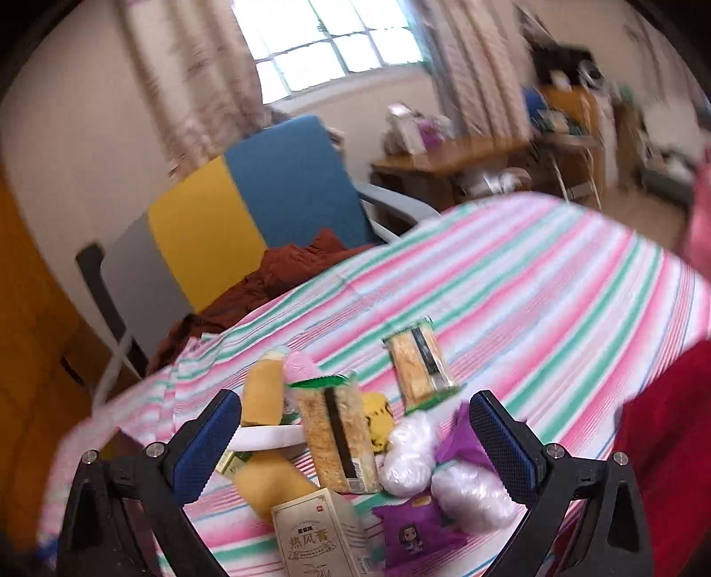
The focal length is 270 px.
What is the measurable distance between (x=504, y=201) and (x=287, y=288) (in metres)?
0.487

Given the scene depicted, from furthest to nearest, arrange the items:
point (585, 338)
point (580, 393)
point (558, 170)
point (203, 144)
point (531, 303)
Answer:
point (558, 170)
point (203, 144)
point (531, 303)
point (585, 338)
point (580, 393)

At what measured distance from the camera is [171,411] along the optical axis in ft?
1.176

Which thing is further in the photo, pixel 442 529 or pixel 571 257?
pixel 571 257

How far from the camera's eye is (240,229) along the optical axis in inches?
34.30

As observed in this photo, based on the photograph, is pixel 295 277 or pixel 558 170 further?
pixel 558 170

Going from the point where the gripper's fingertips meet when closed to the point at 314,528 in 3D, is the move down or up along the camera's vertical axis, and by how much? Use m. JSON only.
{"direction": "down", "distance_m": 0.112}

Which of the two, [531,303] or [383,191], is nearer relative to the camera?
[531,303]

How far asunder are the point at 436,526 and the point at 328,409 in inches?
4.63

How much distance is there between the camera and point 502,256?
36.2 centimetres

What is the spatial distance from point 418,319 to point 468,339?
7.3 cm

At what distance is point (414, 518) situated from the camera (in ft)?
0.473

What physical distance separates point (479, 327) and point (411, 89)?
1.360 meters

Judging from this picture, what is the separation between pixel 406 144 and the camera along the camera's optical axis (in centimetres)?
96.3

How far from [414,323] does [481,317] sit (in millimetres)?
81

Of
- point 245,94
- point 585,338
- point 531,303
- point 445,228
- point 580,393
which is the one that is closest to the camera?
point 580,393

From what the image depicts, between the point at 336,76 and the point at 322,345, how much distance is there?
1343 mm

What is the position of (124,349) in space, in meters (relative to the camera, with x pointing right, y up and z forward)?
(-0.959, -0.163, 0.834)

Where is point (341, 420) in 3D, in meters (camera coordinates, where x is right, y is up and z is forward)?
(-0.009, -0.080, 0.188)

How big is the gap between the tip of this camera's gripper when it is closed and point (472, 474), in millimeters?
115

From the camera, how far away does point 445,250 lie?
42.1cm

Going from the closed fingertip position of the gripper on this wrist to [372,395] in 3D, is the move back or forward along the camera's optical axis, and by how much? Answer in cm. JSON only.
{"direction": "forward", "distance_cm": 10.9}

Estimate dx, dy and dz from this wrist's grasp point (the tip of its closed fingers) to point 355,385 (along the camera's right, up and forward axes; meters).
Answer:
(0.000, -0.019, 0.068)

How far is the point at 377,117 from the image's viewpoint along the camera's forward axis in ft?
3.495

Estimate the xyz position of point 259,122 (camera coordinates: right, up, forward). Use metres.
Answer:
(-0.369, 0.737, 0.838)

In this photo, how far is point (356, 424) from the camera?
18.9 cm

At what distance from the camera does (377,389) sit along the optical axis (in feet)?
0.924
